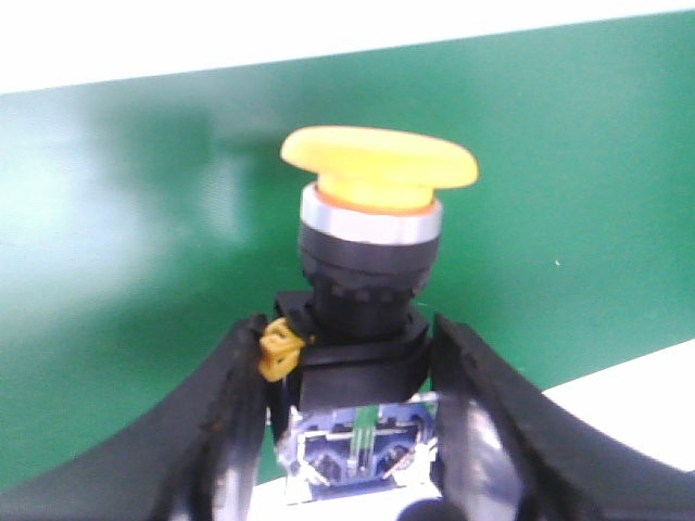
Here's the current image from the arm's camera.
**Question:** Okay, how far behind the spot at (99,458) does the spot at (64,29) sit?
Options: 0.040 m | 0.061 m | 0.094 m
**Answer:** 0.094 m

**Question:** How far back is the spot at (218,335) relative to the spot at (484,416), as seen by the camera?
Options: 0.095 m | 0.133 m
**Answer:** 0.095 m

**Question:** What distance is the spot at (52,293) from the camera at?
Options: 0.108 m | 0.172 m
**Answer:** 0.172 m

